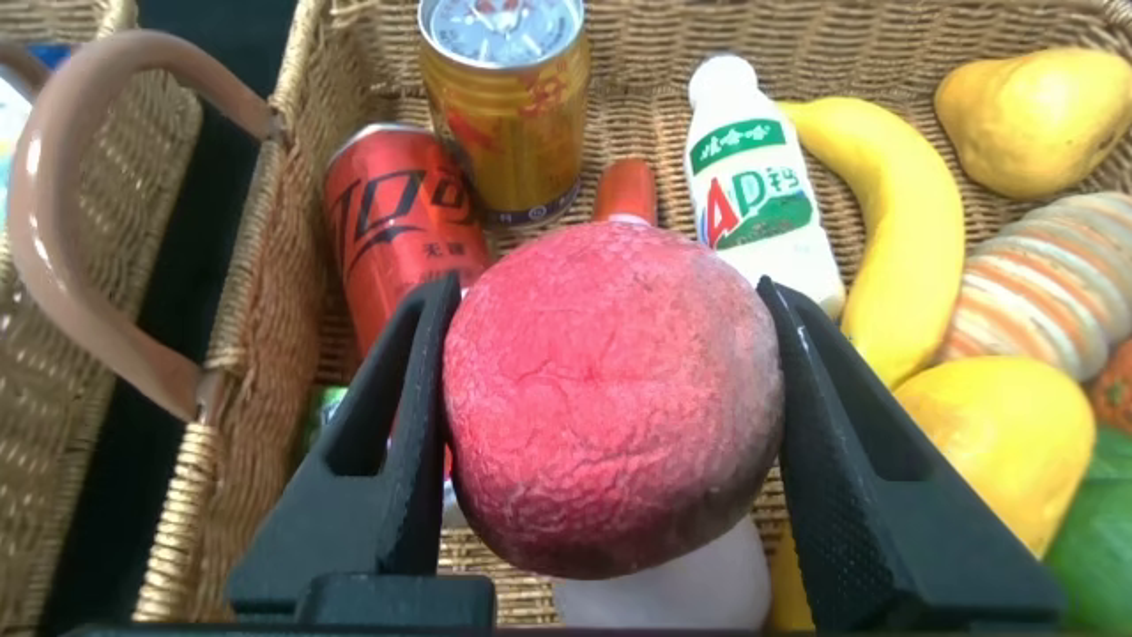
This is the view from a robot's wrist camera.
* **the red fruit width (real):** 6.0 centimetres
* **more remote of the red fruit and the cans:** the cans
